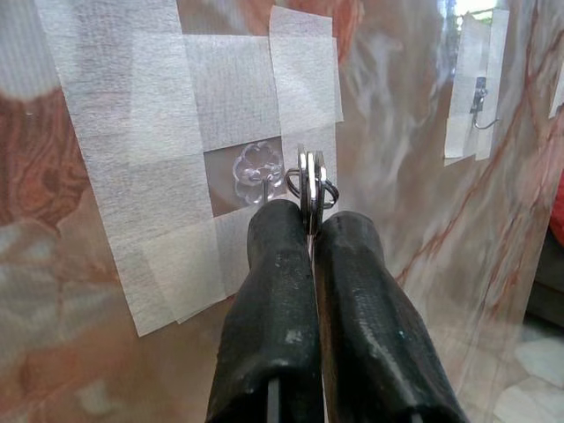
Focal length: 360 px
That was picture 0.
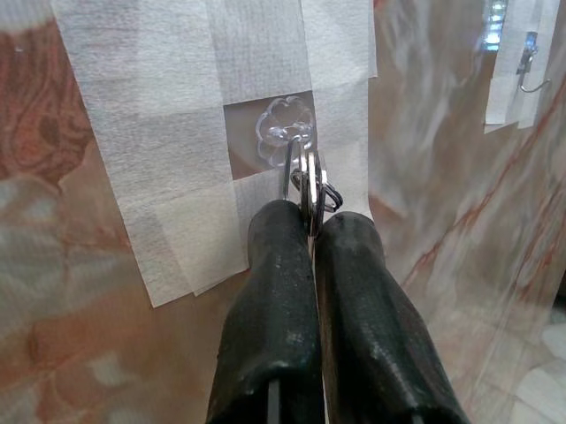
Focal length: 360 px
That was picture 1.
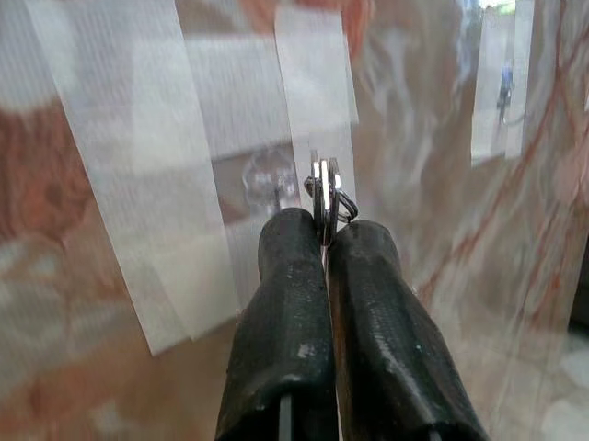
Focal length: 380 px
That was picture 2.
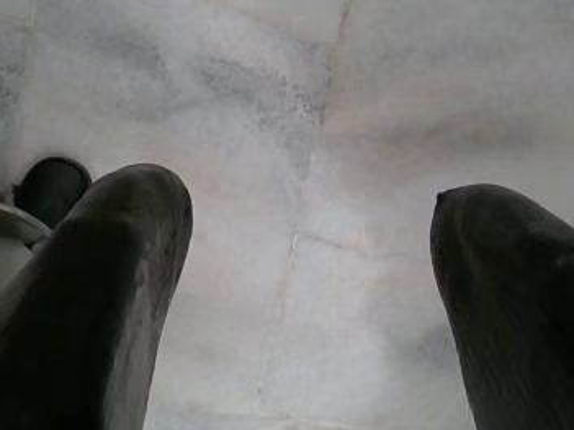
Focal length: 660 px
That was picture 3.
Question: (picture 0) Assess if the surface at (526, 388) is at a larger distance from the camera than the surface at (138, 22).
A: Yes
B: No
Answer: A

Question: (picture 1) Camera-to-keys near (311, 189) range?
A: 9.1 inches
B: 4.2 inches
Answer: B

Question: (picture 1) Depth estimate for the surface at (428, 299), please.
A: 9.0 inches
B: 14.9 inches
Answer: A

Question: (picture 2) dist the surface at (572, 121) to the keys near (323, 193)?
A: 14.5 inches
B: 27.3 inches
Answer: A

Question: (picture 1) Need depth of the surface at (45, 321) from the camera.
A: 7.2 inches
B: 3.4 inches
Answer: B

